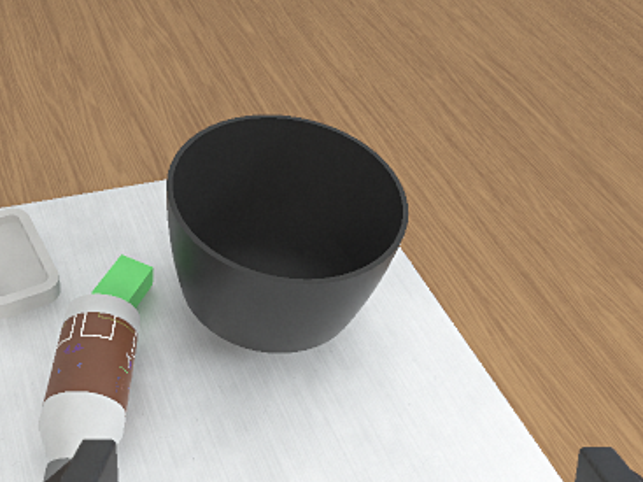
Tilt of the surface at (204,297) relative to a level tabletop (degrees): 81
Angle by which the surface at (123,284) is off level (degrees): 0
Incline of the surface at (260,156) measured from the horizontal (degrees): 84
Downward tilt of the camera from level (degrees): 45
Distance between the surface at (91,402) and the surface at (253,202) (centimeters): 24
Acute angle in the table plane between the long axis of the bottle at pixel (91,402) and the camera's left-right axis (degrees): 87
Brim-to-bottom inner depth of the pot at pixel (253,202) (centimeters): 9
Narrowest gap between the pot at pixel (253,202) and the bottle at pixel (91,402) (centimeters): 4
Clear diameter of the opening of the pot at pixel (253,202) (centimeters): 16
